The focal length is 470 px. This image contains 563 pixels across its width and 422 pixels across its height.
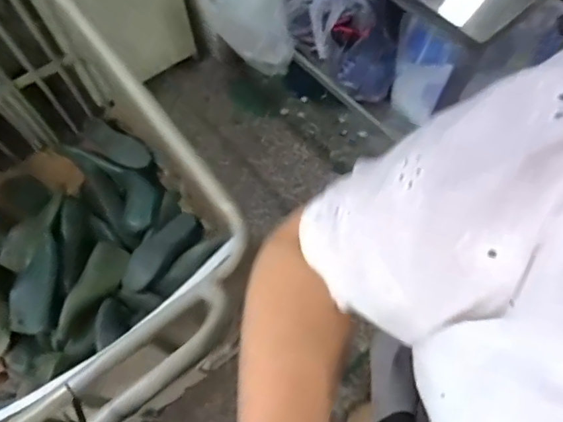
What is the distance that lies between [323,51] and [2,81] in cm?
78.3

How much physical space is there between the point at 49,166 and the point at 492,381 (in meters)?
1.436

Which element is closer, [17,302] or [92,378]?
[92,378]

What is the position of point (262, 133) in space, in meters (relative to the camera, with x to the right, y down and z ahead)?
(-0.066, -0.265, 1.614)

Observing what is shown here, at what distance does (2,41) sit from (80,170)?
0.425m

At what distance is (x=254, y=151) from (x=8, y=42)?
77.6 cm

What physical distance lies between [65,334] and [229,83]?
1024mm

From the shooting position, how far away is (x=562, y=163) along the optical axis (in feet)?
0.560

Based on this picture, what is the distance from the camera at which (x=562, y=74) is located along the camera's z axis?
17.7 centimetres

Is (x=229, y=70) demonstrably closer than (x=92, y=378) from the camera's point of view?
No

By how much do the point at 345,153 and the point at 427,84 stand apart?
508mm

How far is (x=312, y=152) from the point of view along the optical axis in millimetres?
1587

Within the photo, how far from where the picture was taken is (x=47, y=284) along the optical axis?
1150 mm

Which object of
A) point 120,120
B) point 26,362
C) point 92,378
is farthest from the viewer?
point 120,120

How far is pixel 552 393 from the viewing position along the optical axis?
18.6 cm

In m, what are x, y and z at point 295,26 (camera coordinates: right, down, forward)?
(0.034, -0.451, 1.146)

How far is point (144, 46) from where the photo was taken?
4.818ft

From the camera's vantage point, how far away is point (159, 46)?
1.496 m

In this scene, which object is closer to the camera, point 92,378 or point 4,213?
point 92,378

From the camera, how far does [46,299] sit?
3.739 ft

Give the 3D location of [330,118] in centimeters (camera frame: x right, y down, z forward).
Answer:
(16.9, -32.3, 164.1)

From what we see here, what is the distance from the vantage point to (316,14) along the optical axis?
1.095m

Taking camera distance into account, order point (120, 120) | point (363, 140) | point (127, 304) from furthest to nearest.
1. point (363, 140)
2. point (120, 120)
3. point (127, 304)
